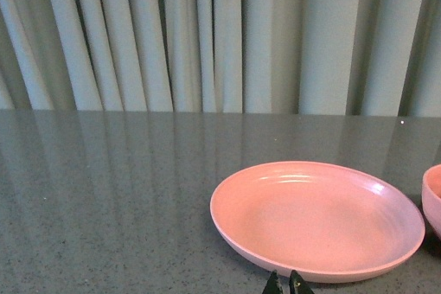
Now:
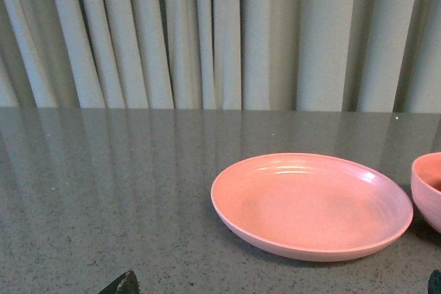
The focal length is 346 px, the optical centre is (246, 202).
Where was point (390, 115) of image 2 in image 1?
[395, 119]
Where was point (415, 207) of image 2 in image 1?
[426, 223]
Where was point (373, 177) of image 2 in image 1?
[381, 189]
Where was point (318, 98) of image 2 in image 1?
[321, 101]
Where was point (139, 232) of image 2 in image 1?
[134, 247]
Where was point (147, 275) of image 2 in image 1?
out of view
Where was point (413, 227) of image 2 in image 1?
[425, 244]
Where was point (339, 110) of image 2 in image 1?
[343, 113]
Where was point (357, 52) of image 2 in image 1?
[362, 54]
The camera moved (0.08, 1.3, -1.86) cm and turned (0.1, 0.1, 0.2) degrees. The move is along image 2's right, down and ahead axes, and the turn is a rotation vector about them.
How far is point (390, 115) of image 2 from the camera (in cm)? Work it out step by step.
Match in image 1: (395, 119)
Lens distortion: small
Corrected for the turn = (395, 119) rotated by (-0.1, -0.1, -0.2) degrees = (394, 119)
Disparity in x = 394 - 390 = 4 px, too small to triangulate
Depth by eye ≈ 71.0 cm
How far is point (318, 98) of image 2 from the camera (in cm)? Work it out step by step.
Match in image 1: (321, 101)
Lens distortion: small
Corrected for the turn = (321, 101) rotated by (-0.1, -0.1, -0.2) degrees = (320, 101)
Disparity in y = 101 - 98 = 3 px, too small to triangulate
Depth by eye ≈ 71.2 cm
